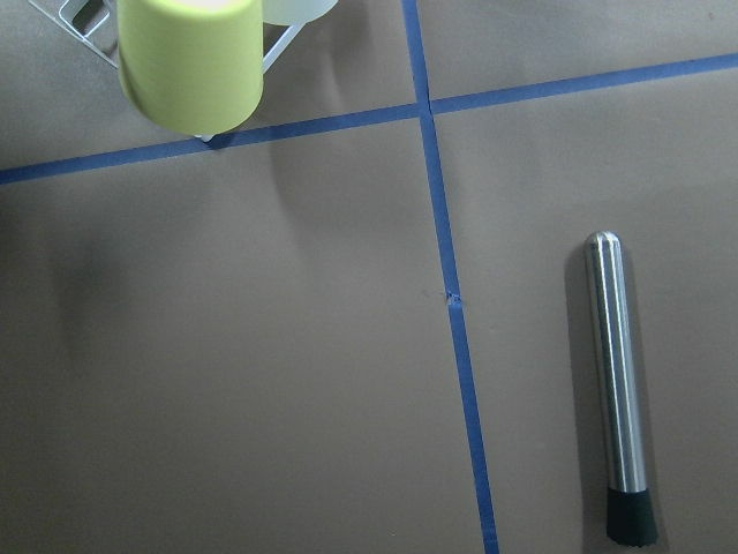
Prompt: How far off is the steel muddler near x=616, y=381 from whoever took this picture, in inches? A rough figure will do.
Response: approx. 14 in

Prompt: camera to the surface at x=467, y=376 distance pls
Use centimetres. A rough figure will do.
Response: approx. 38 cm

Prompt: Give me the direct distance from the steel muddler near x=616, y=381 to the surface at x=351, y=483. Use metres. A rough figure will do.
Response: approx. 0.20 m

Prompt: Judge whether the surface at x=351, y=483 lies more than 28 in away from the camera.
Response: no

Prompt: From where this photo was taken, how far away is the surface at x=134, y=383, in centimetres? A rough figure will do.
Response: approx. 38 cm

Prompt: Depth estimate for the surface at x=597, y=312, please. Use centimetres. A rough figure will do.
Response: approx. 37 cm

